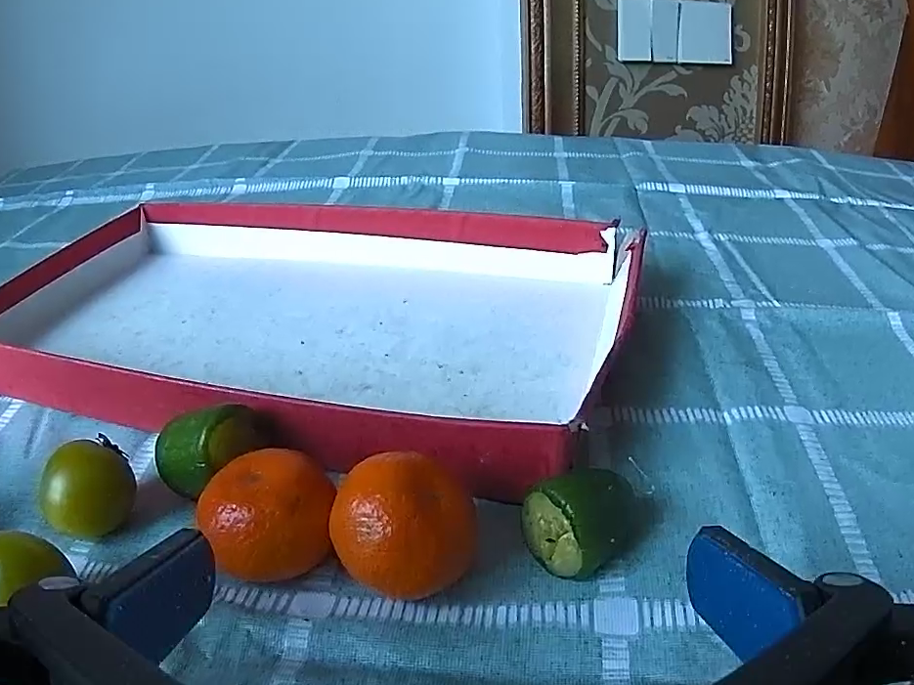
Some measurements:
<question>Along the viewing direction, how far away is the green fruit at (x=88, y=479)?</question>
<answer>21.8 cm</answer>
<question>how wide is the orange at (x=403, y=523), more than 1.7 cm? Reply YES or NO.</question>
<answer>YES</answer>
<question>Compare the orange at (x=403, y=523) with the box at (x=457, y=338): which one is closer to the camera?</question>
<answer>The orange</answer>
